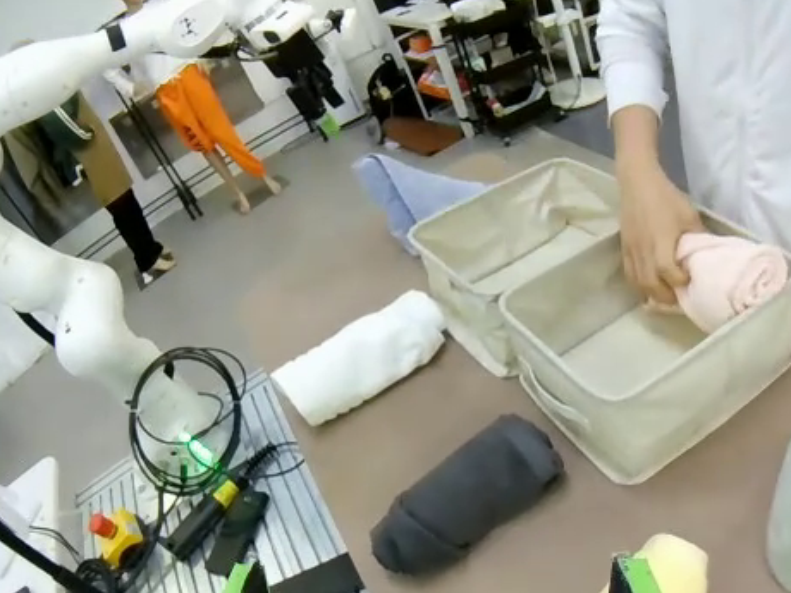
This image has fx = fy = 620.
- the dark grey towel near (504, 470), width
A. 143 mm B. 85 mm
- B. 85 mm
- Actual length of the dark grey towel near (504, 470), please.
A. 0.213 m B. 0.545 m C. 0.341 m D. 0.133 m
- A. 0.213 m
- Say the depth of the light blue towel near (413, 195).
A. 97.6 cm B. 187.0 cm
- A. 97.6 cm
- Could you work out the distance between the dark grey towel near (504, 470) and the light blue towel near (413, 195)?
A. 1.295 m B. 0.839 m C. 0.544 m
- C. 0.544 m
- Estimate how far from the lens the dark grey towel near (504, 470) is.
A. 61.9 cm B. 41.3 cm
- A. 61.9 cm
